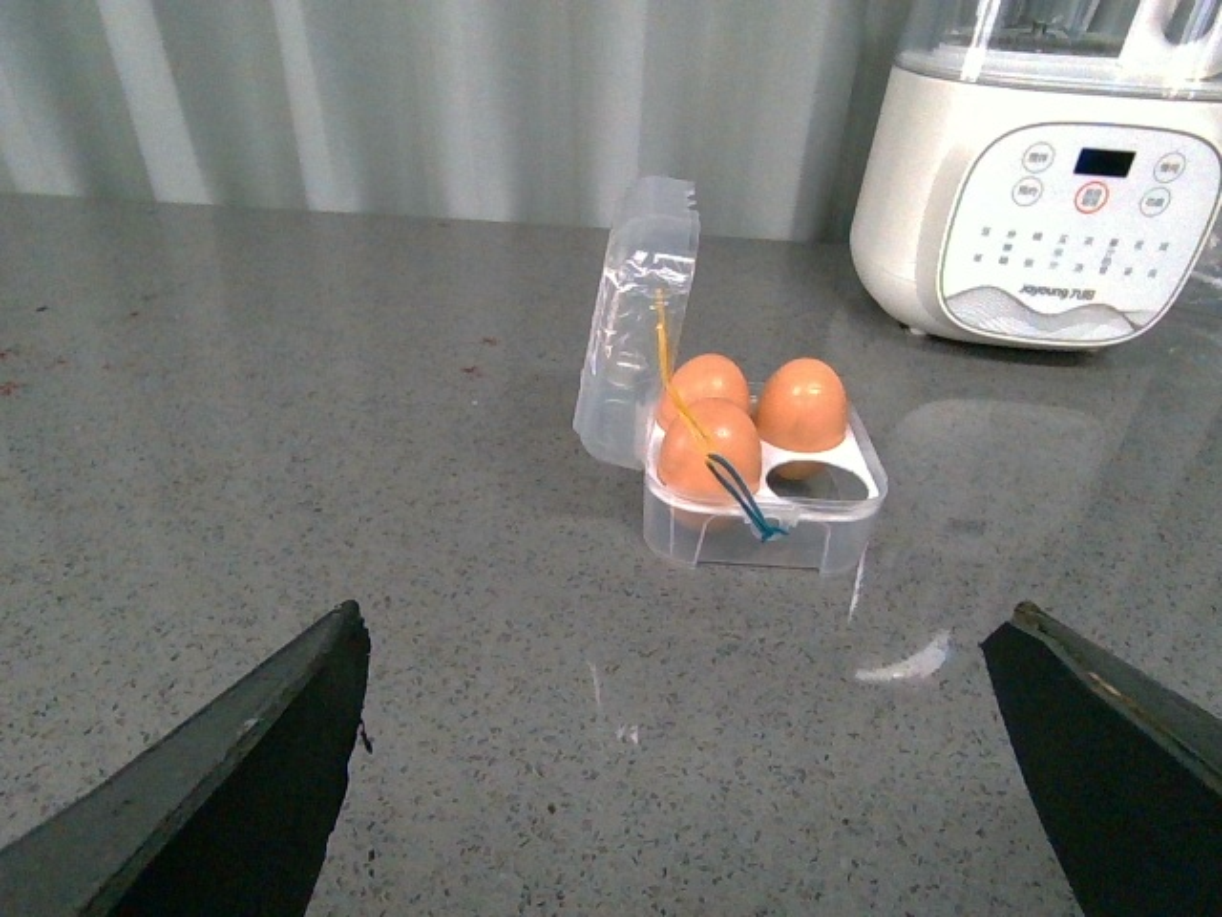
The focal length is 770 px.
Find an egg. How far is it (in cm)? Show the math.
Pixel: (728, 425)
Endpoints: (659, 451), (760, 451)
Size in the image = 760 - 659 = 101 px
Actual size ~ 4.1 cm
Depth = focal length * actual size / size in the image = 770 * 4.1 / 101 = 31.3 cm
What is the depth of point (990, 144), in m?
0.446
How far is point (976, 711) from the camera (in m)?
0.263
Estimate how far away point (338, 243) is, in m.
0.683
